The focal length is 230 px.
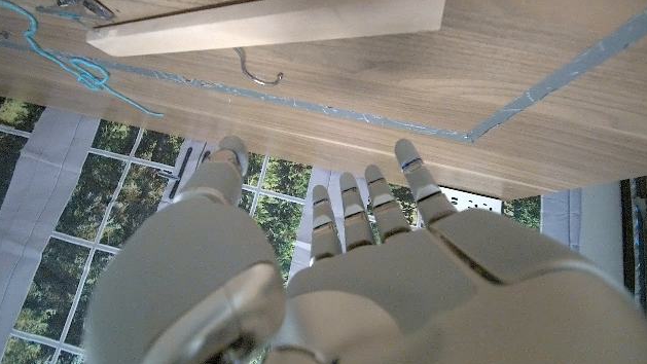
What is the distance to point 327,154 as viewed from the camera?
1.542 ft

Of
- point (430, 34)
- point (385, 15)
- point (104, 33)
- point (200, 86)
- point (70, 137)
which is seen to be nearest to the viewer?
point (385, 15)

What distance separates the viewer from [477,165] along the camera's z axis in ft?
1.206

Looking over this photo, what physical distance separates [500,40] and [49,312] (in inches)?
34.64

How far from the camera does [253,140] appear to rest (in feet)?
1.609

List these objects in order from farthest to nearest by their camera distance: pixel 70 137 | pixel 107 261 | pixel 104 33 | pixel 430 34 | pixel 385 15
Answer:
pixel 70 137, pixel 107 261, pixel 104 33, pixel 430 34, pixel 385 15

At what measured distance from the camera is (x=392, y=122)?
0.305m

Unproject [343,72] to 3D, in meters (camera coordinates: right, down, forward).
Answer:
(0.019, -0.102, 0.236)

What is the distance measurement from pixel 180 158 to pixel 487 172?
65.5 centimetres

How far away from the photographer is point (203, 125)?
1.539 ft

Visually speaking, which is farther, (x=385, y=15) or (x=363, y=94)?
(x=363, y=94)

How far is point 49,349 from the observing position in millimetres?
473

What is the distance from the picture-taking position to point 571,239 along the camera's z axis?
1.683 feet

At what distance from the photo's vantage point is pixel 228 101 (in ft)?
1.137

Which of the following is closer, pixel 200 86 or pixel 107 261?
pixel 200 86

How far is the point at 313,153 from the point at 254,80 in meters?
0.222

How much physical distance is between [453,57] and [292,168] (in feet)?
1.398

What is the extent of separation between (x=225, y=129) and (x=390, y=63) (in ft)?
1.172

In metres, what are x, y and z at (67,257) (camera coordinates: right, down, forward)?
(-0.593, 0.161, 0.510)

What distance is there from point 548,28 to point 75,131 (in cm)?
89.9

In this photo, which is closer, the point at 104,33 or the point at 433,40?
the point at 433,40

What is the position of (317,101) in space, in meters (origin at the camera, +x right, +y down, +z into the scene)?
(-0.008, -0.095, 0.296)

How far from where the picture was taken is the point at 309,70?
0.245 metres
